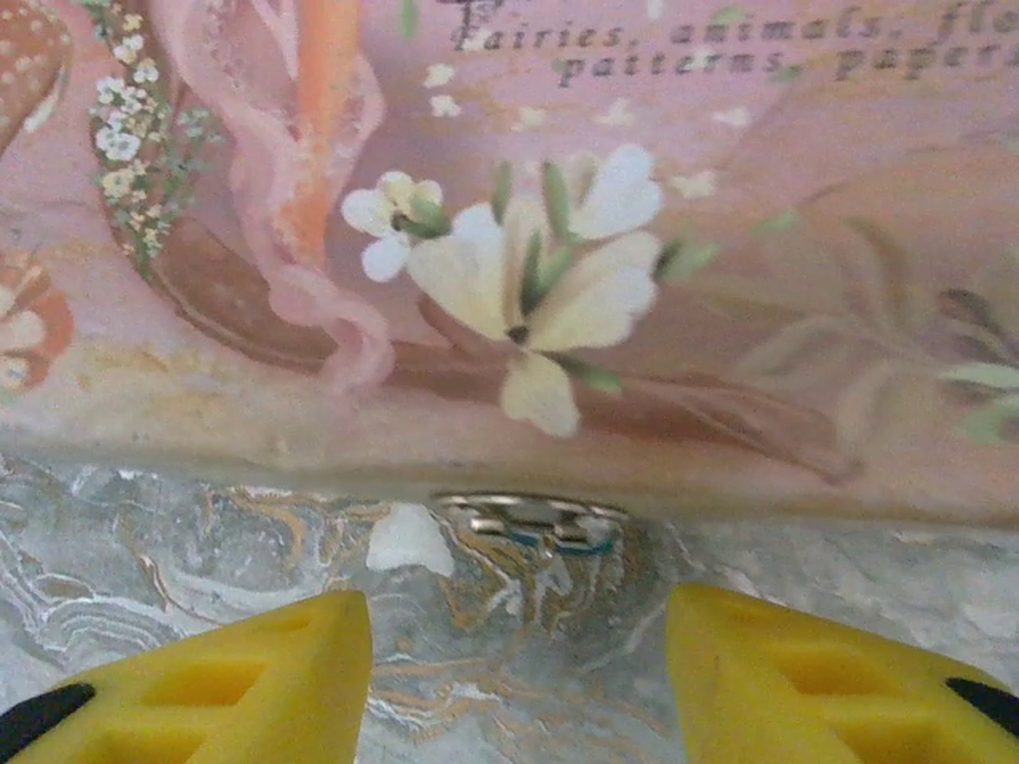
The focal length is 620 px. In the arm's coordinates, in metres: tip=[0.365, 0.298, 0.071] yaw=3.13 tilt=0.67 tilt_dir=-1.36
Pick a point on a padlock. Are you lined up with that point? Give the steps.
Padlock: at (535, 518)
Going straight down, the gripper lands at: (556, 580)
Offset right in the image ≈ 0.006 m, ignoring height (the point only appears left of the landing spot because of the viewpoint)
Offset up in the image ≈ 0.015 m
Image right, in the arm's axes = (cos(yaw), sin(yaw)) = (cos(3.13), sin(3.13)) = (-1.000, 0.012)
Image up, in the arm's axes = (-sin(yaw), cos(yaw)) = (-0.012, -1.000)
Move = offset right × image right + offset up × image up = 0.006 × (-1.000, 0.012) + 0.015 × (-0.012, -1.000) = (-0.006, -0.015) m
Goal = tip + move = (0.365, 0.298) + (-0.006, -0.015) = (0.359, 0.283) m
Distance to move = √((-0.006)² + (-0.015)²) = 0.016 m
Lined up (within 0.02 m)? 0.016 < 0.02, so yes
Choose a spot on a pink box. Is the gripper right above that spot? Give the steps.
Pink box: at (510, 237)
Going straight down, the gripper lands at: (556, 580)
Offset right in the image ≈ 0.005 m, ignoring height (the point only appears left of the landing spot because of the viewpoint)
Offset up in the image ≈ 0.045 m
Image right, in the arm's axes = (cos(yaw), sin(yaw)) = (cos(3.13), sin(3.13)) = (-1.000, 0.012)
Image up, in the arm's axes = (-sin(yaw), cos(yaw)) = (-0.012, -1.000)
Move = offset right × image right + offset up × image up = 0.005 × (-1.000, 0.012) + 0.045 × (-0.012, -1.000) = (-0.006, -0.045) m
Goal = tip + move = (0.365, 0.298) + (-0.006, -0.045) = (0.359, 0.253) m
Distance to move = √((-0.006)² + (-0.045)²) = 0.045 m
Lined up (within 0.02 m)? 0.045 ≥ 0.02, so no
